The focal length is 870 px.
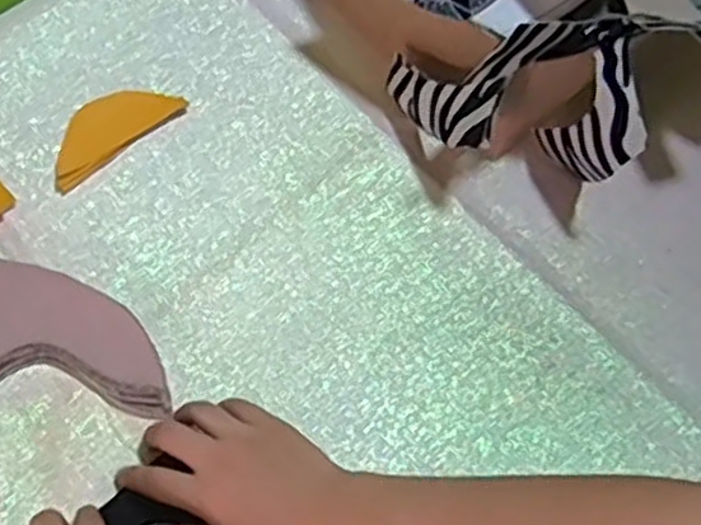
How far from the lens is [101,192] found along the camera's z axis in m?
0.62

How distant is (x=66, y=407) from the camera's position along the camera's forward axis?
555 millimetres

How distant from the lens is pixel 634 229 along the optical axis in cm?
64.0

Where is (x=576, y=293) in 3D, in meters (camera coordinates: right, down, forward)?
(0.153, 0.021, 0.619)

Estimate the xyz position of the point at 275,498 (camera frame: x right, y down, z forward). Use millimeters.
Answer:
(-43, 131, 479)

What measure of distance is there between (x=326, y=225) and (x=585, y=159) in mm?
179

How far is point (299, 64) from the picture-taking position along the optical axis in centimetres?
67.4

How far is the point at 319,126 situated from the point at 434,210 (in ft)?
0.35

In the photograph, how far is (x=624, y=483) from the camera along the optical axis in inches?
16.15

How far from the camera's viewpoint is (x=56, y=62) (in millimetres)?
654

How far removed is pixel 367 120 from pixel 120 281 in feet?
0.72

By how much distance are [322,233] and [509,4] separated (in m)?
0.20

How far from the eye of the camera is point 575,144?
23.27 inches

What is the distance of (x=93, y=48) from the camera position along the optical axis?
2.178ft

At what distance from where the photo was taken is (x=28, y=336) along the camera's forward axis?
561 millimetres

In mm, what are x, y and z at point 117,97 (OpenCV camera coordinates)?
(-177, -125, 646)

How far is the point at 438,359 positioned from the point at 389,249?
0.09 meters

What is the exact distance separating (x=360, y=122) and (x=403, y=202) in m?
0.07
